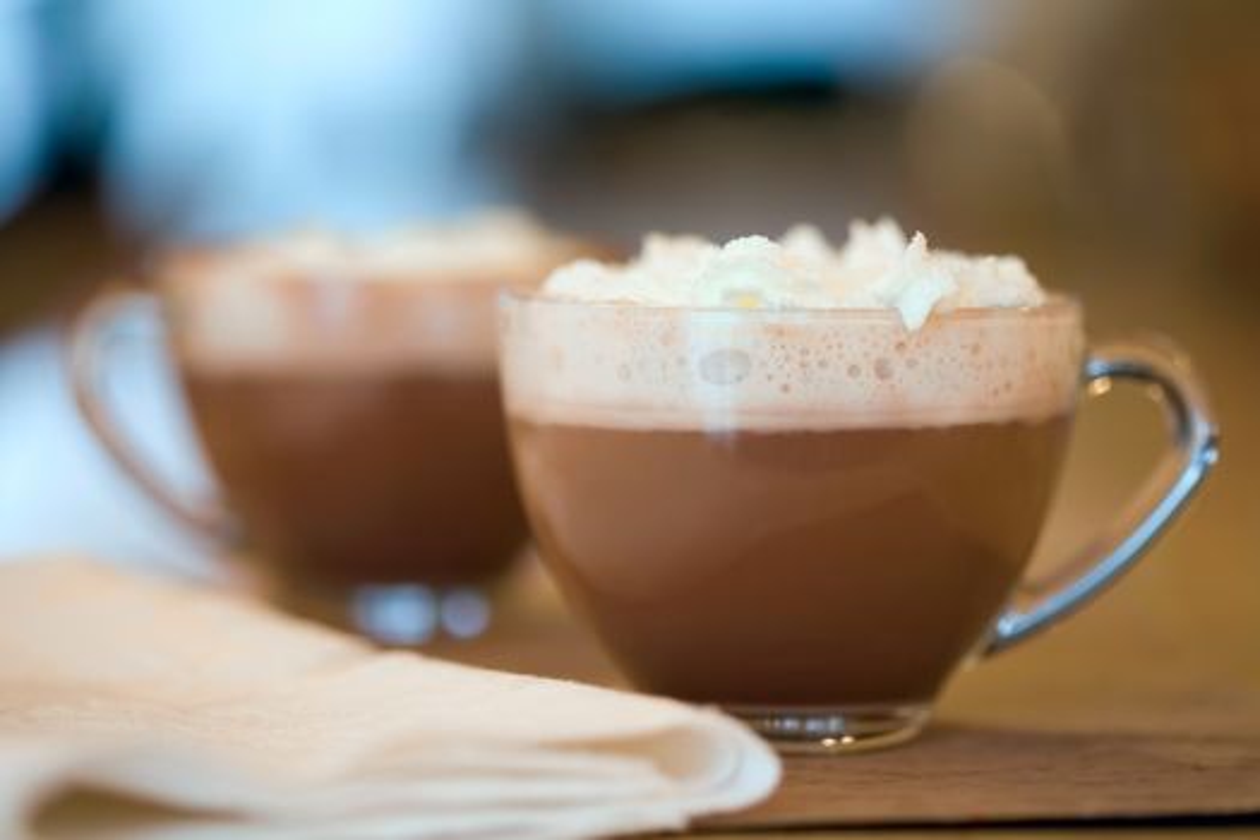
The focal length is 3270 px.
The true width of the glass mug handle at (1143, 505) is 2.6 centimeters.
A grasp on the blurred glass cup at (342, 414) requires a jaw opening of about 9.2 centimeters.
Lengthwise, the clear glass rim at (802, 313) comes in at around 9.3 centimeters.
Physically, the glass mug handle at (1143, 505) is about 5.9 centimeters in length.
The longest side of the whipped cream at (802, 277) is approximately 7.6 centimeters.
The overall length of the glass cup at (817, 493) works out to 10.5 centimeters.
Along the camera's viewing axis, the clear glass rim at (802, 313) is 50.0 centimeters out.
